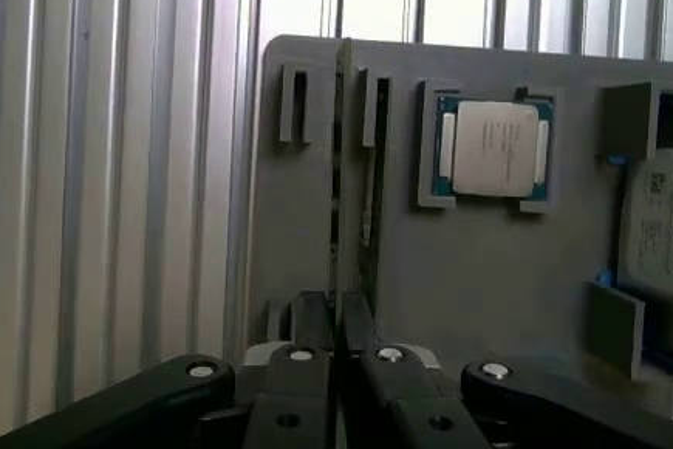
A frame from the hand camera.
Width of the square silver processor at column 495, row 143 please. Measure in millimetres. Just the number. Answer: 37
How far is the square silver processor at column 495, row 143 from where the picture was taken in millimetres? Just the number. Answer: 273
